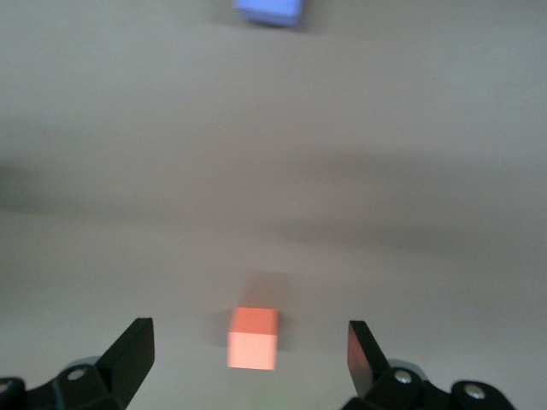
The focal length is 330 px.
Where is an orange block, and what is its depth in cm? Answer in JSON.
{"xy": [253, 328], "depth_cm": 47.3}
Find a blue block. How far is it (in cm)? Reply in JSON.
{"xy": [278, 13], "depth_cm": 32.5}
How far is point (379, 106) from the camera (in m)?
0.404
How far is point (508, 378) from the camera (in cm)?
55.2
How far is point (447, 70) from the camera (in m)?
0.389
